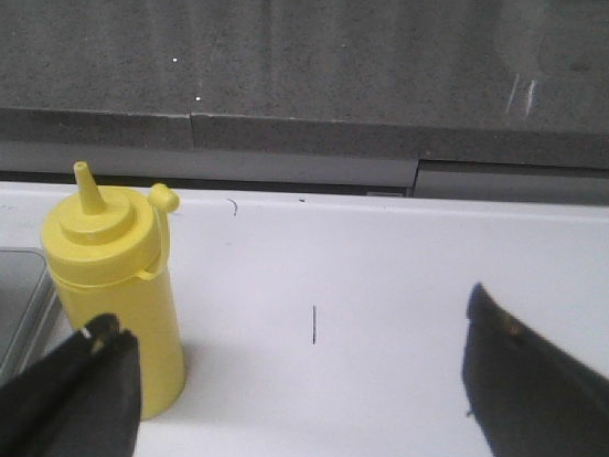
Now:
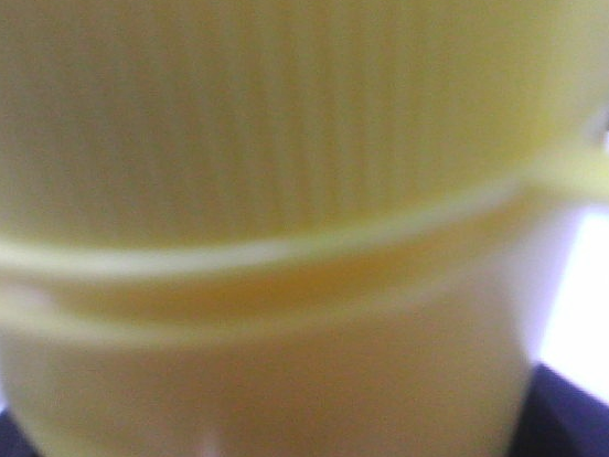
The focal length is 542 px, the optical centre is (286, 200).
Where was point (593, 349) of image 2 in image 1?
[258, 295]
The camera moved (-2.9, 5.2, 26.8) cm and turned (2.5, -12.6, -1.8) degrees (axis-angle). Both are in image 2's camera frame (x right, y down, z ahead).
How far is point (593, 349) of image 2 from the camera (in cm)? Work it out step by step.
Same point in image 1: (258, 295)
Lens distortion: small
Without the rotation = (258, 295) rotated by (-2.5, 12.6, 1.8) degrees = (375, 322)
Disparity in x = 375 - 593 = -218 px
Pixels from centre = 375 - 286 = 89 px
Depth = (focal length × move right - pixels from centre × move ahead) / disparity = (542 × (-2.9) - 89 × 26.8) / (-218) = (-1571.8 - 2385.2) / (-218) = -3957 / (-218) = 18.2 cm
